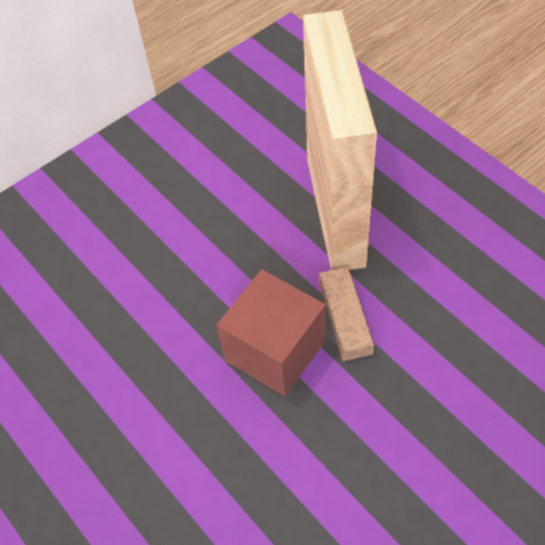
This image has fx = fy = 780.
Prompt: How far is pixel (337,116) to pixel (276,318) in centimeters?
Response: 10.9 centimetres

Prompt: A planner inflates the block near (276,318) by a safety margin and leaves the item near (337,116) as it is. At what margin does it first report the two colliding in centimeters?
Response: 4.2 centimetres

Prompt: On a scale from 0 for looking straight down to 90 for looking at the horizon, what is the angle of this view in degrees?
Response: 33°

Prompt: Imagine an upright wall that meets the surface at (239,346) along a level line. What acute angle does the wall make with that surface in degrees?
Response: 1°

